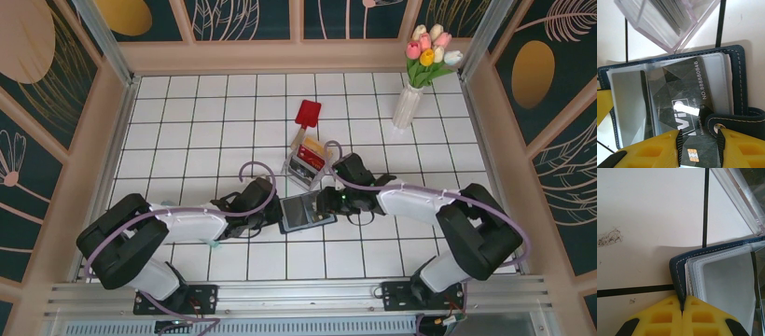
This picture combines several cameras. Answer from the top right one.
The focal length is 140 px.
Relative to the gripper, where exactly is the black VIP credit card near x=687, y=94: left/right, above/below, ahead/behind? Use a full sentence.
The three-part move needed to put the fingertips on the black VIP credit card near x=687, y=94 is 1 centimeter to the left, 2 centimeters up and 2 centimeters forward.

